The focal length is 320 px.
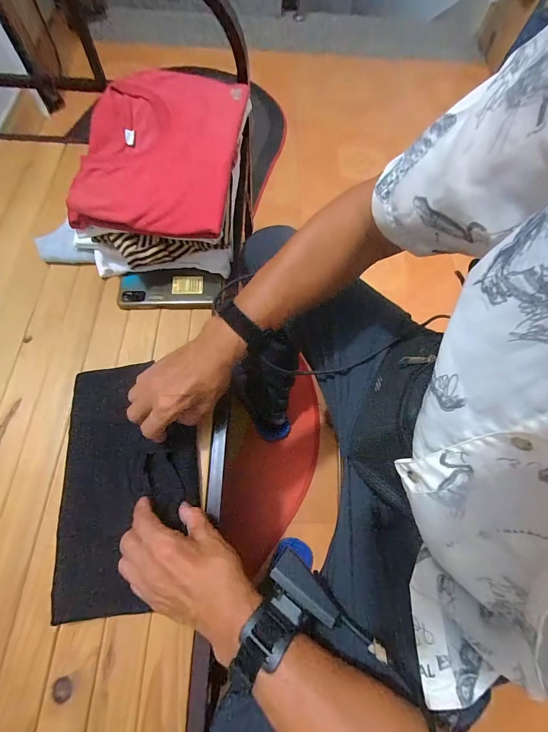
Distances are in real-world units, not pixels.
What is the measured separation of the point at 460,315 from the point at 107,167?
50.4 cm

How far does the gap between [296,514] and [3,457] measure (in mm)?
577

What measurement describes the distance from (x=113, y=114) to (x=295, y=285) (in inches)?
17.03

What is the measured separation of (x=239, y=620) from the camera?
10.45 inches

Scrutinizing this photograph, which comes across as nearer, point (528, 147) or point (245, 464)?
point (528, 147)

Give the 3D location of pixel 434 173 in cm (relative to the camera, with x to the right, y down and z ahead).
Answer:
(12.4, -15.0, 24.7)

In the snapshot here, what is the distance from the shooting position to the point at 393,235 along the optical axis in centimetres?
30.3

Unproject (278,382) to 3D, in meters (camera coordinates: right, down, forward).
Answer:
(0.009, 0.035, 0.673)

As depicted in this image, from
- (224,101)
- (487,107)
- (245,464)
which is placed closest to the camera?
(487,107)

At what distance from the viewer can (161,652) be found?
35.6 cm

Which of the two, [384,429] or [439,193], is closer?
[439,193]

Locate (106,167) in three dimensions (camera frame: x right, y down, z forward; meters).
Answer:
(-0.240, -0.284, 0.457)

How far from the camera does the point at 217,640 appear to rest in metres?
0.267

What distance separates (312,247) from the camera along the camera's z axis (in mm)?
325

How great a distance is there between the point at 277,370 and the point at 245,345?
0.305 meters

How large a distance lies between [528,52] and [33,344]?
24.22 inches

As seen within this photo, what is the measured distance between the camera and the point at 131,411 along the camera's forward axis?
1.208ft

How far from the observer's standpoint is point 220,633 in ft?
0.876

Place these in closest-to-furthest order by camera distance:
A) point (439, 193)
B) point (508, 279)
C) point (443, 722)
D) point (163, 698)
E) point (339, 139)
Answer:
point (508, 279) < point (439, 193) < point (443, 722) < point (163, 698) < point (339, 139)

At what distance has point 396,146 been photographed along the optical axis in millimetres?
1363

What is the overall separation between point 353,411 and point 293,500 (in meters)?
0.435

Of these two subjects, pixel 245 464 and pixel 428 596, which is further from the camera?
pixel 245 464

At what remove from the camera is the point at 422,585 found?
1.027 feet
